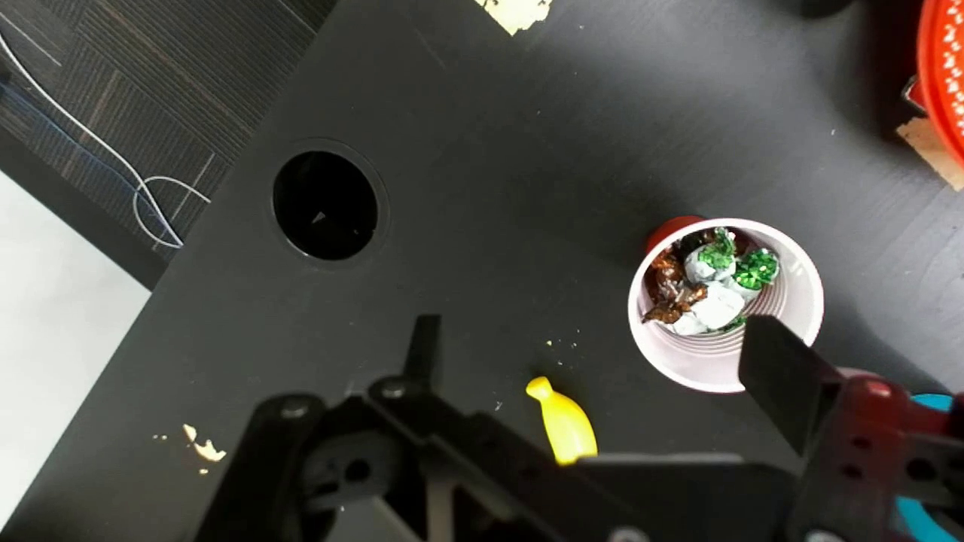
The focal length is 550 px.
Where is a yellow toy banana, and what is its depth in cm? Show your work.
Position in the image: (562, 426)
Opposite edges: (544, 425), (582, 408)
Size in pixels = √((582 − 544)² + (425 − 408)²) = 42 px
True size ≈ 2.8 cm
Depth = focal length × true size ÷ size in pixels = 550 × 2.8 ÷ 42 = 36.7 cm
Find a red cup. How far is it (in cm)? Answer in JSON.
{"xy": [705, 366], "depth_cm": 26.5}
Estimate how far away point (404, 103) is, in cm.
32.9
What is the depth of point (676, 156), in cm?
31.6
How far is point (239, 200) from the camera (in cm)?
36.3
